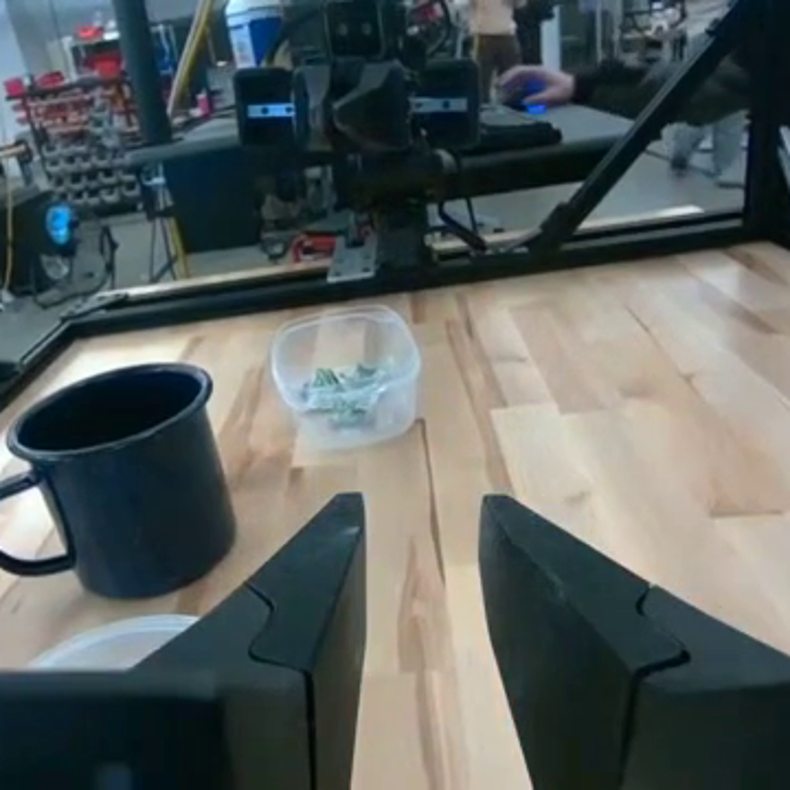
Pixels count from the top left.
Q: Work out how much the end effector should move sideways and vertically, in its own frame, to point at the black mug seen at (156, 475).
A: Left: 90 mm and down: 67 mm
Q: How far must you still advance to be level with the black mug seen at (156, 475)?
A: 156 mm
